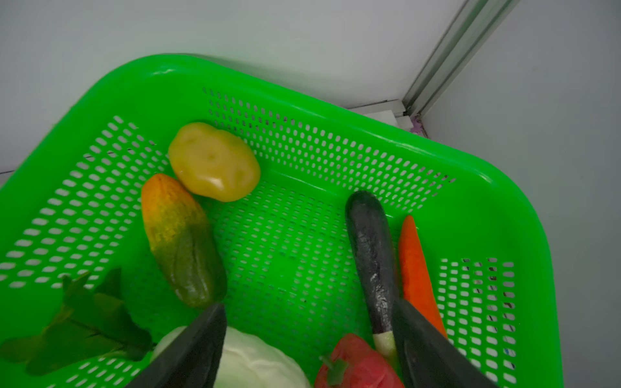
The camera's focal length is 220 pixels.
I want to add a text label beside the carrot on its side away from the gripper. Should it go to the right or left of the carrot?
Right.
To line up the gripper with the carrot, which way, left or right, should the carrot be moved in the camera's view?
Left.
